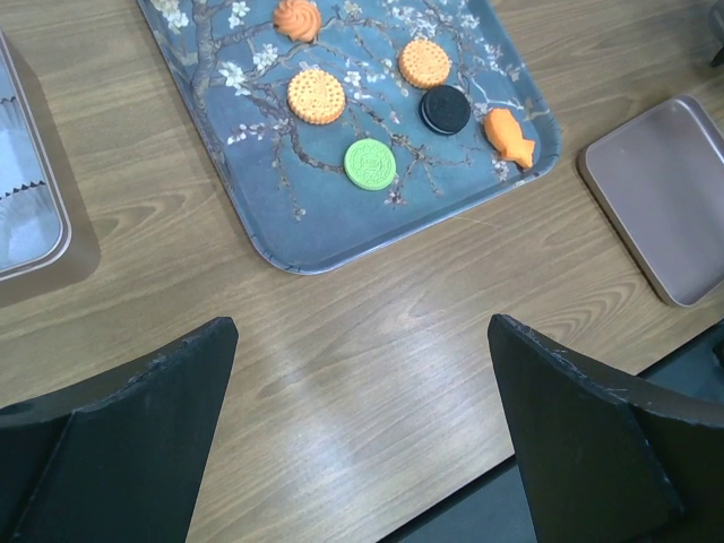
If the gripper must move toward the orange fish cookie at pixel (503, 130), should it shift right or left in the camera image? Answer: right
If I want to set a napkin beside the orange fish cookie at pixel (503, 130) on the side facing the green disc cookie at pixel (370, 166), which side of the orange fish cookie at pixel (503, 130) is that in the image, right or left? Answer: left
